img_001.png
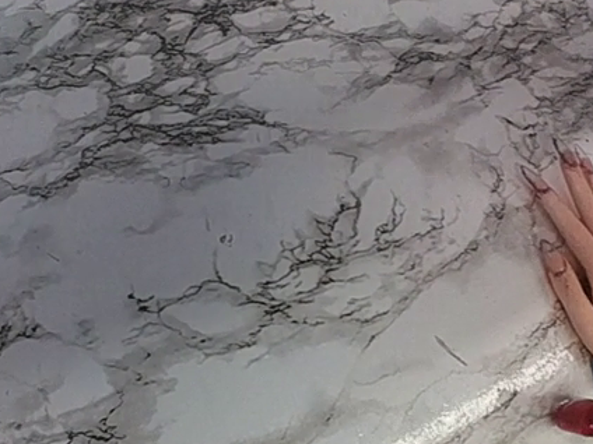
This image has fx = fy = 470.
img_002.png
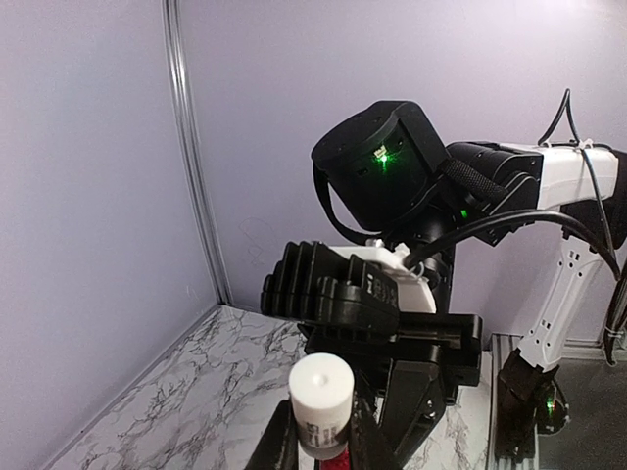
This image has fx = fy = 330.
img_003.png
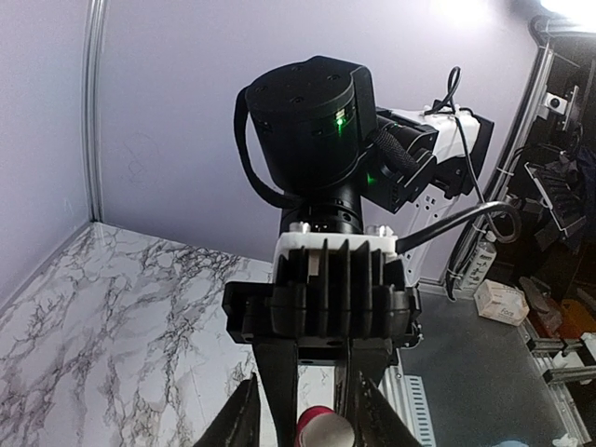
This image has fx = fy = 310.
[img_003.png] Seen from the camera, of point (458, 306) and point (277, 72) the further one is point (458, 306).
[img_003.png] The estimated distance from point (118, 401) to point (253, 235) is 501 mm.
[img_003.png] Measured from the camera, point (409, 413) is 467 mm away.
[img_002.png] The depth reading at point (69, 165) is 489 mm.
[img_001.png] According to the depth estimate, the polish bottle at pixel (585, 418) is 236 mm from the camera.
